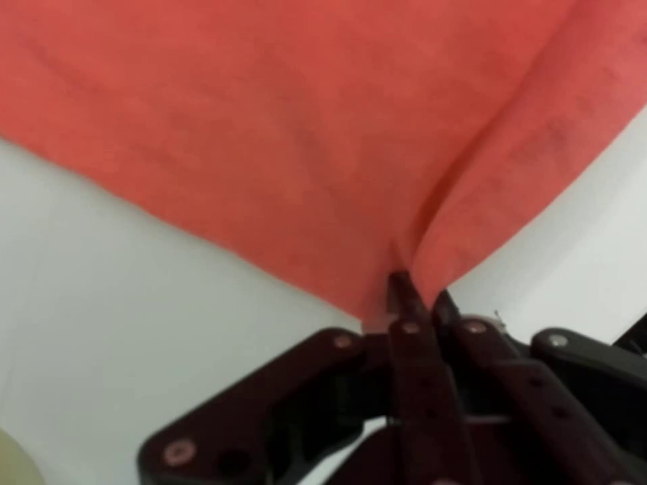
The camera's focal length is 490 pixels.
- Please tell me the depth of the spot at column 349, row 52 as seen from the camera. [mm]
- 135 mm
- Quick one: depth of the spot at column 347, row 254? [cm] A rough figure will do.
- 16 cm
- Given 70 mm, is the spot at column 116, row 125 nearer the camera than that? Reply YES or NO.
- NO
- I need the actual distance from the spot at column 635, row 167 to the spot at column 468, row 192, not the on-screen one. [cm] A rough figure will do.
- 5 cm
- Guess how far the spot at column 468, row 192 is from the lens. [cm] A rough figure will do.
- 15 cm
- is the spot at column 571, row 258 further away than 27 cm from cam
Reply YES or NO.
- NO
